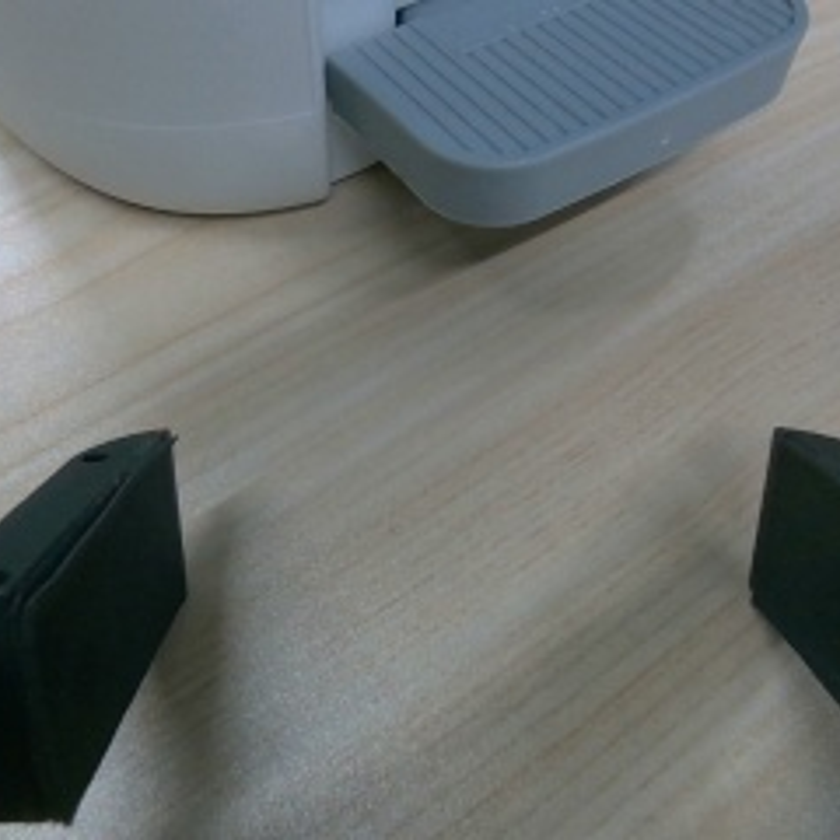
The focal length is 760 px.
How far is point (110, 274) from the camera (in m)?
0.133
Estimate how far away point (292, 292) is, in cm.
13.2
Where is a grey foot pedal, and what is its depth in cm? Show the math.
Pixel: (516, 99)
Endpoints: (337, 113), (747, 113)
Size in pixels = 747 − 337 = 410 px
Physical size ≈ 6.4 cm
Distance = focal length × physical size / size in pixels = 760 × 6.4 / 410 = 11.9 cm
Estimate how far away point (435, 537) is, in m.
0.110
